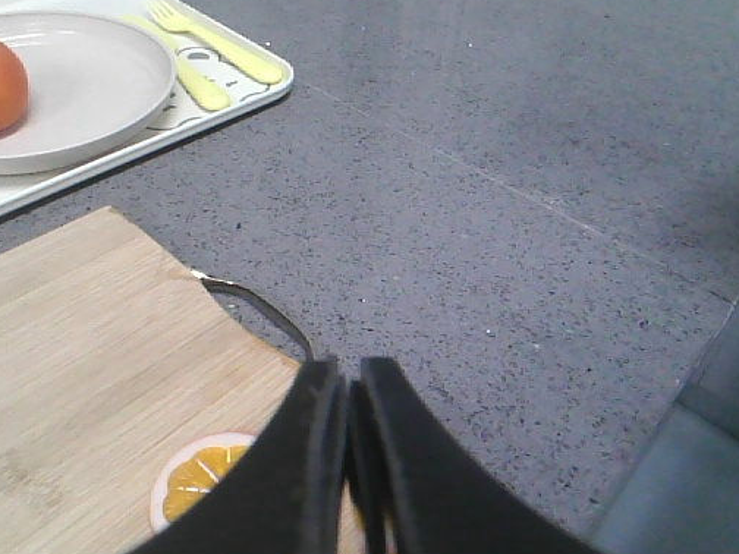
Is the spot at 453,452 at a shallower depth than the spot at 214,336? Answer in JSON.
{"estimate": true}
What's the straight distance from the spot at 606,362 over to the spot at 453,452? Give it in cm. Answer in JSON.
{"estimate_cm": 30.6}
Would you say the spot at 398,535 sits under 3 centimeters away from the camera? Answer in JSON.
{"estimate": false}
